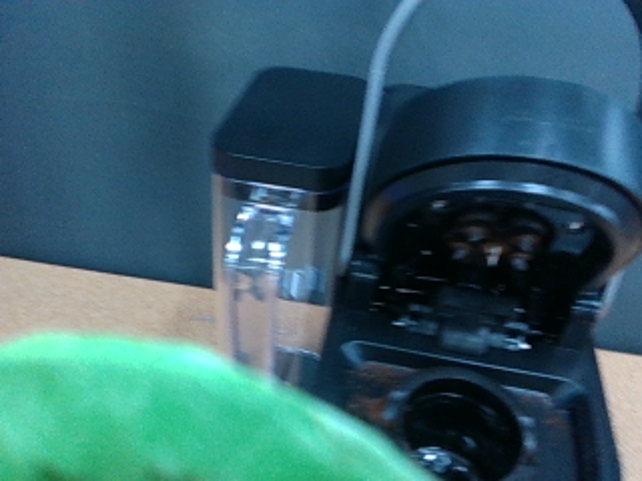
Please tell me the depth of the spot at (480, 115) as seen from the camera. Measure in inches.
8.0 inches
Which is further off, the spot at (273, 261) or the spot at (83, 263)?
The spot at (83, 263)
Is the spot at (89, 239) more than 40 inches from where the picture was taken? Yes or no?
No
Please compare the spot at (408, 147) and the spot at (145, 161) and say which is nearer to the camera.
The spot at (408, 147)
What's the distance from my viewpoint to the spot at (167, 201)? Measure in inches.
24.7 inches
